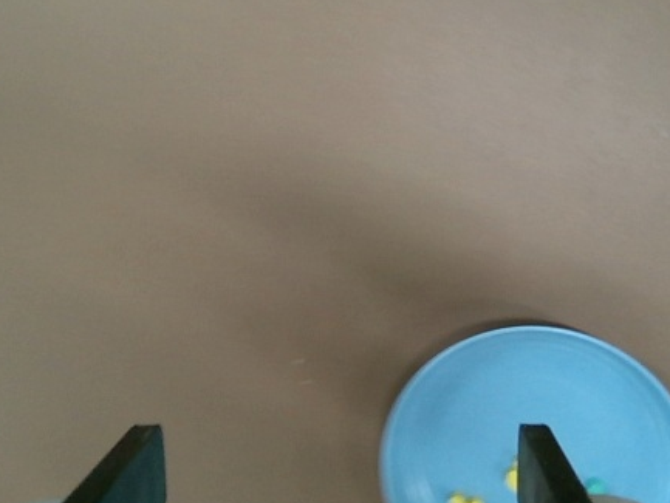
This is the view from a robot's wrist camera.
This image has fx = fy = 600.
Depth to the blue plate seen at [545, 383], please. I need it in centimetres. The blue plate seen at [545, 383] sits about 38.8cm away.
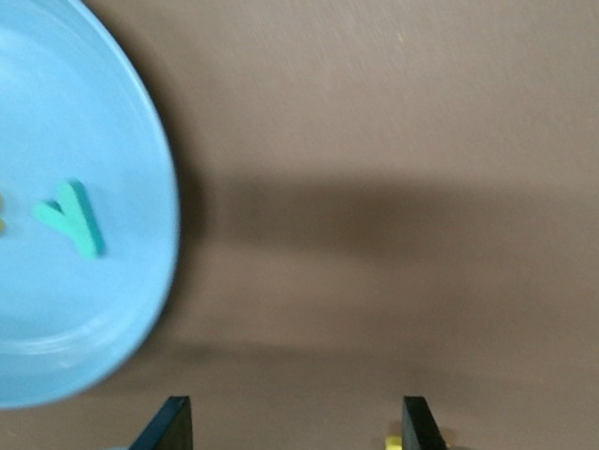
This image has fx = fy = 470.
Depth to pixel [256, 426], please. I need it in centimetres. Pixel [256, 426] sits about 23.1cm away.
